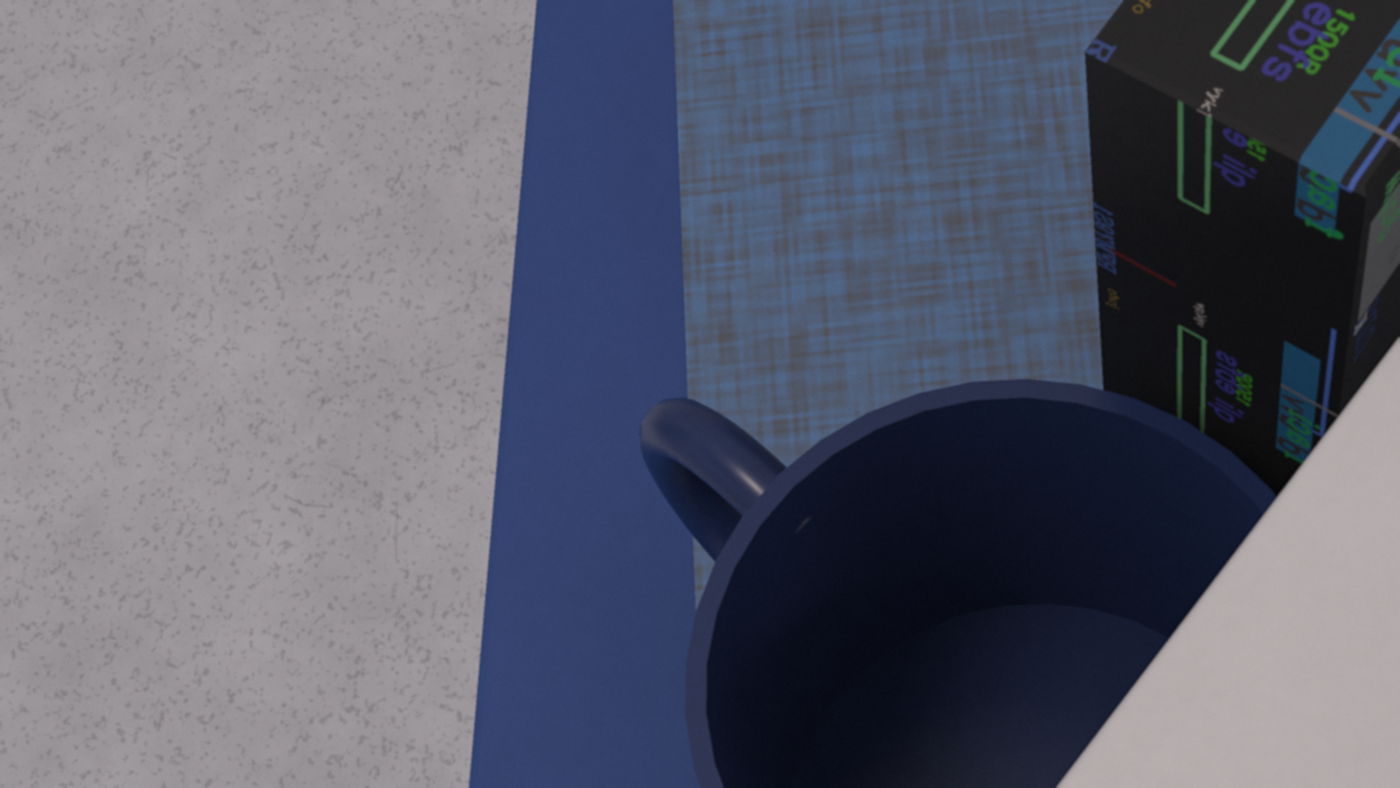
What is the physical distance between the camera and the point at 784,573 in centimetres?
41.6

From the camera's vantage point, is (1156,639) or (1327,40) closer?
(1327,40)

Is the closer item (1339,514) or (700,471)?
(1339,514)

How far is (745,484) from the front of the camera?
41.2 cm

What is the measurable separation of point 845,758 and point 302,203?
0.98m

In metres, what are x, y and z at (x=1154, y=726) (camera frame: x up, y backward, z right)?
(-0.023, -0.188, 0.031)

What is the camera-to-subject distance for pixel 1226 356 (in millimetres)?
374

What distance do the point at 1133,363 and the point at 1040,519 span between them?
5.0 cm

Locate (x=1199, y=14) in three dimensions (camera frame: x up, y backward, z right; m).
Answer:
(0.045, -0.327, 0.059)

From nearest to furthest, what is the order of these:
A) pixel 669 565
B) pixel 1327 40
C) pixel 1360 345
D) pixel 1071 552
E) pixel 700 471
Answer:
pixel 1327 40 → pixel 1360 345 → pixel 700 471 → pixel 1071 552 → pixel 669 565

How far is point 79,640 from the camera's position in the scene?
1.32 metres

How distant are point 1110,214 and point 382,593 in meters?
0.97

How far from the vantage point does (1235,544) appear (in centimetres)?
40.7

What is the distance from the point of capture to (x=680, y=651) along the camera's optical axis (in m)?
0.48

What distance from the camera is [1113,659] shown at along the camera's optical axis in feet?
1.53

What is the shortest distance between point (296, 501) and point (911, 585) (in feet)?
2.97

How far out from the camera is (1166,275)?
0.36 m
